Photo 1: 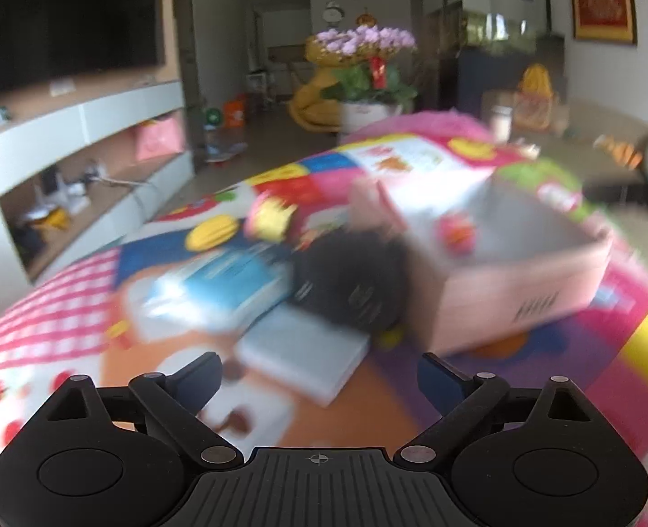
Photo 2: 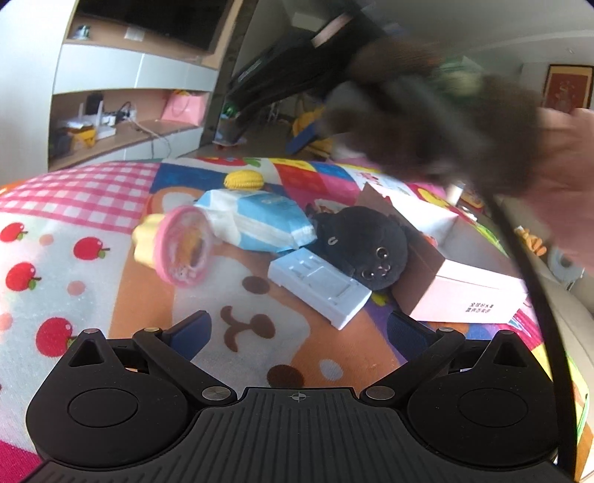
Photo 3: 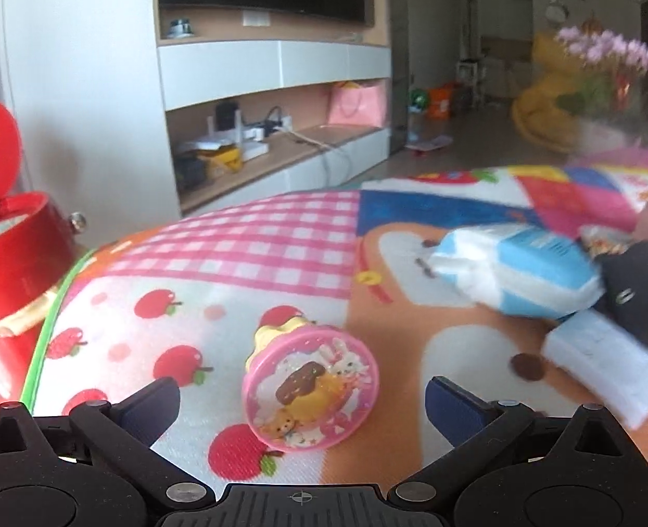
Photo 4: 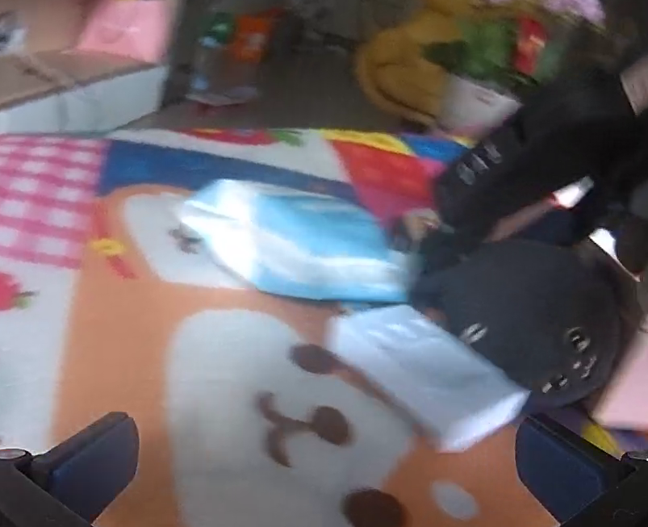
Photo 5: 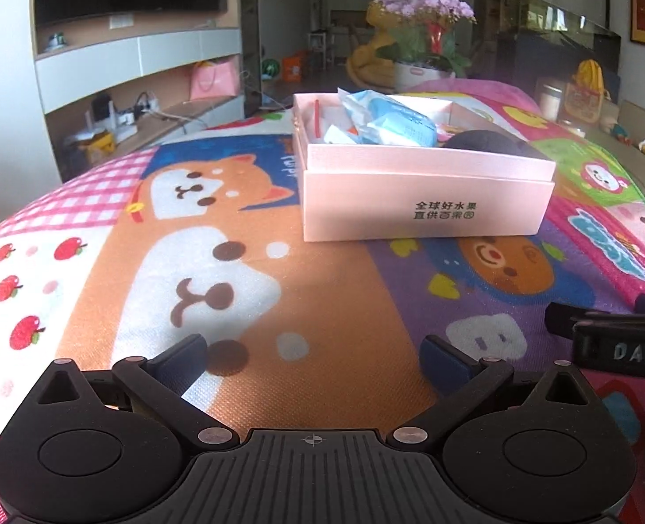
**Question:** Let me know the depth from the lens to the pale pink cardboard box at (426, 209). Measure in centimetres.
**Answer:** 21.9

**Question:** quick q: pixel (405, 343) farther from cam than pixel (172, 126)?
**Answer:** no

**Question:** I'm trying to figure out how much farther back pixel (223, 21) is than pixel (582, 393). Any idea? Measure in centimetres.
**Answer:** 175.2

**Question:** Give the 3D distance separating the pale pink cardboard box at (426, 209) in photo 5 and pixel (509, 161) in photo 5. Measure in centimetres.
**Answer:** 7.1

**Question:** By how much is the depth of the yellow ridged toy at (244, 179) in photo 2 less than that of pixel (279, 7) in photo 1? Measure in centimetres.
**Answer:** 417.7

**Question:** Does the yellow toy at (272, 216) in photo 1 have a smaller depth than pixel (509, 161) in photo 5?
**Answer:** no

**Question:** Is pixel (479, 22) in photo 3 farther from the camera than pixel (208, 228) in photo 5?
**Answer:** yes

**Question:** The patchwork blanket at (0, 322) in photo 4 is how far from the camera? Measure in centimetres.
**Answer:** 22.1

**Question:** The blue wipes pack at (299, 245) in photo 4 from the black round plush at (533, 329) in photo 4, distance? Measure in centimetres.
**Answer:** 11.2

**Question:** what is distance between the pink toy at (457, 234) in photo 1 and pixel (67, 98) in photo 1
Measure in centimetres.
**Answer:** 171.3

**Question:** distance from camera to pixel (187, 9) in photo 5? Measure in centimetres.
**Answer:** 140.7

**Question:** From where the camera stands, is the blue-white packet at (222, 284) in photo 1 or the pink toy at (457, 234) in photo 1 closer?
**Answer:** blue-white packet

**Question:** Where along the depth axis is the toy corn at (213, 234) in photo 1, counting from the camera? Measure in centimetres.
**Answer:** 36.1

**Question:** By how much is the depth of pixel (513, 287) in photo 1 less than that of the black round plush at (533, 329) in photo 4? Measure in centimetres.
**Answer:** 3.5

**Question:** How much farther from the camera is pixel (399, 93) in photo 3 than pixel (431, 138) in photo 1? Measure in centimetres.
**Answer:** 172.2

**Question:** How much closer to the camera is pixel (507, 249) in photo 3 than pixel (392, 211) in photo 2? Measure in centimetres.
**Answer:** 8.3

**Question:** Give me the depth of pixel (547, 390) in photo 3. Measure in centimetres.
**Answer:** 17.6

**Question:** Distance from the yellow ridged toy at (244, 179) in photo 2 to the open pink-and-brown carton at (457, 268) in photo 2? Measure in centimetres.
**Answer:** 27.9

